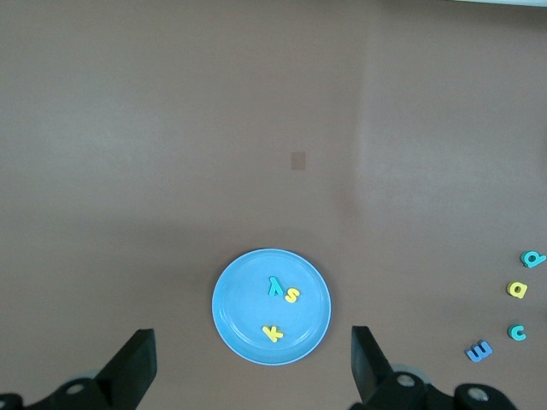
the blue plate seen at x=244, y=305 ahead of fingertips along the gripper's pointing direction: 39.2 cm.
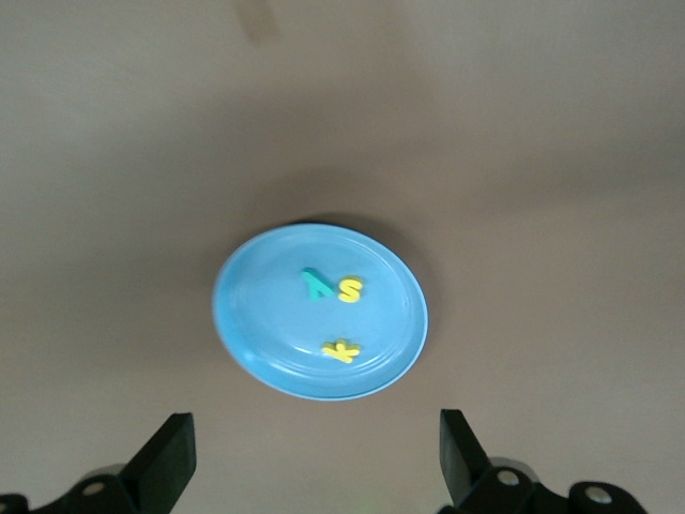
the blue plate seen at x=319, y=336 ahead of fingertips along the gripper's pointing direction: 24.8 cm.
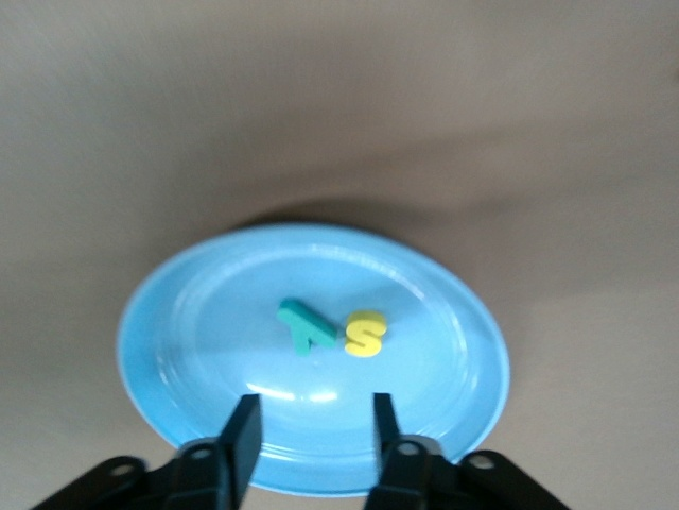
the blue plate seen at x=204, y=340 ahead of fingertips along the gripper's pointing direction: 5.6 cm.
